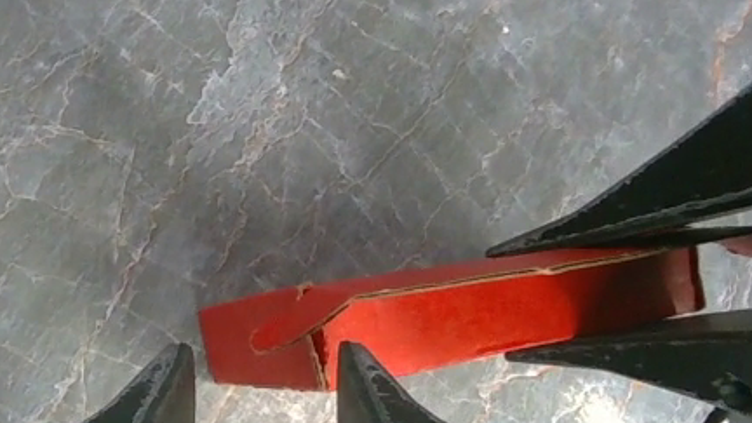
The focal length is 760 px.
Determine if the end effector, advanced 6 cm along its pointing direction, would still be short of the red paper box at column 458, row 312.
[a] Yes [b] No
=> b
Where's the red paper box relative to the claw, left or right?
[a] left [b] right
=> b
